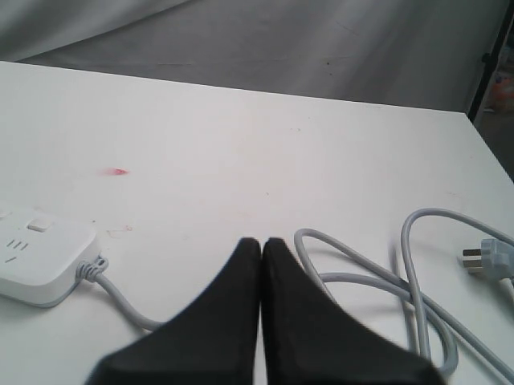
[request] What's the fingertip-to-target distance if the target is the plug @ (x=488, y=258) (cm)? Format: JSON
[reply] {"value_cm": 31.1}
